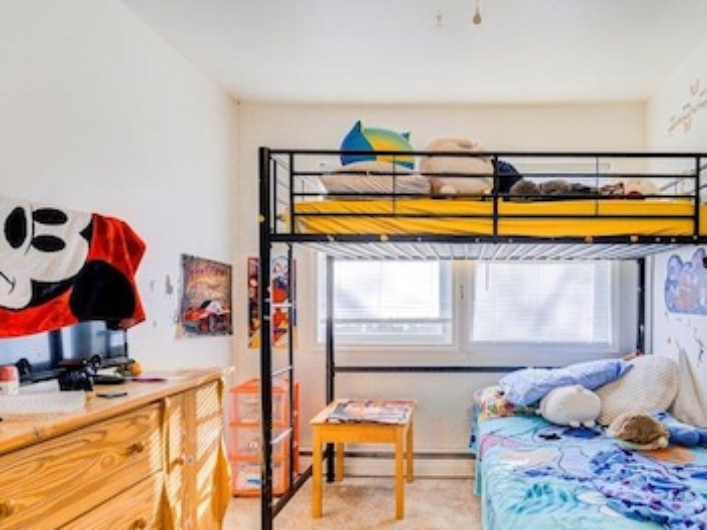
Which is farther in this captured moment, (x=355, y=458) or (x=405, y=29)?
(x=355, y=458)

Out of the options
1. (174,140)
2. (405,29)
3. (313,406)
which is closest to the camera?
(405,29)

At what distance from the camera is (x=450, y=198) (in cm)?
238

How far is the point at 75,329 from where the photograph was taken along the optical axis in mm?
2320

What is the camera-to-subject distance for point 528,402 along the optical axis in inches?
115

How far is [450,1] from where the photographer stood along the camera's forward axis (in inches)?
95.4

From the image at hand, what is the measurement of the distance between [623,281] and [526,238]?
1689 millimetres

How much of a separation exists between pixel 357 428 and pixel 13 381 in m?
1.74

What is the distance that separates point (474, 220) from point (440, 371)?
1.72m

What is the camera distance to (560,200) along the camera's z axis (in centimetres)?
227

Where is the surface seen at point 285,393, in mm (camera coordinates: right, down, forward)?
(-423, 909, 3480)

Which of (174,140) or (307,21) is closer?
(307,21)

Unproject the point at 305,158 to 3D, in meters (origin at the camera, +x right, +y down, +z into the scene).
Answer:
(-0.29, -0.78, 3.94)

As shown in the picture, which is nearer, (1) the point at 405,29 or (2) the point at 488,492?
(2) the point at 488,492

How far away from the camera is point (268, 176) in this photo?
2623mm

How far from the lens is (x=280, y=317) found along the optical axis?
151 inches

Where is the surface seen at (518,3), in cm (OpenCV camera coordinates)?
(82, -126, 235)

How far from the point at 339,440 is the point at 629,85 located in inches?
121

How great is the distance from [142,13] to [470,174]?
190 centimetres

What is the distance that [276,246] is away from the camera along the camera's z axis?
12.9 feet

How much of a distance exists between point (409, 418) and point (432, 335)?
76cm

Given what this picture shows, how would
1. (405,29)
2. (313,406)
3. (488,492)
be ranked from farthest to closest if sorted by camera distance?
(313,406) → (405,29) → (488,492)

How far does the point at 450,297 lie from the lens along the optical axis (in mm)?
3755
